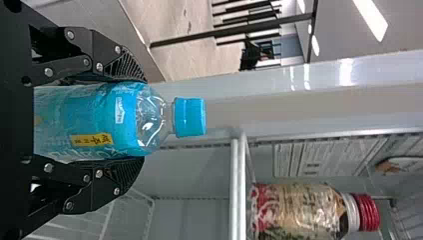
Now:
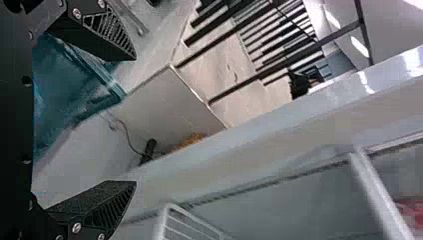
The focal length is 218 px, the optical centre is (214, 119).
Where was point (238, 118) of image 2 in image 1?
[180, 71]
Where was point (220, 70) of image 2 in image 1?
[174, 14]
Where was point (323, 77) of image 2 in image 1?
[274, 54]
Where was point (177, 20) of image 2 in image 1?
out of view
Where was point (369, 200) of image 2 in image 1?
[230, 182]
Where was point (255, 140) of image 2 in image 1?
hidden
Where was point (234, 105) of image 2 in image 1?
[179, 57]
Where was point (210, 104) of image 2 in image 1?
[151, 49]
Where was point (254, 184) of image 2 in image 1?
hidden
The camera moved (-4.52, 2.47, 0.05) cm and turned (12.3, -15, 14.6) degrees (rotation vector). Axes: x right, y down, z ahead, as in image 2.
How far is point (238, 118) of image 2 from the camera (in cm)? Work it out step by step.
In image 1: (180, 71)
Lens distortion: small
With the camera's turn undone = (180, 71) rotated by (-12.3, 15, -14.6) degrees = (232, 121)
Shift in x = 232 - 238 = -6 px, too small to triangulate
Estimated depth: about 156.1 cm
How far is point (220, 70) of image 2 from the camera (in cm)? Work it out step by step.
In image 1: (174, 14)
Lens distortion: small
With the camera's turn undone = (174, 14) rotated by (-12.3, 15, -14.6) degrees = (215, 74)
Shift in x = 215 - 220 = -5 px, too small to triangulate
Estimated depth: about 167.4 cm
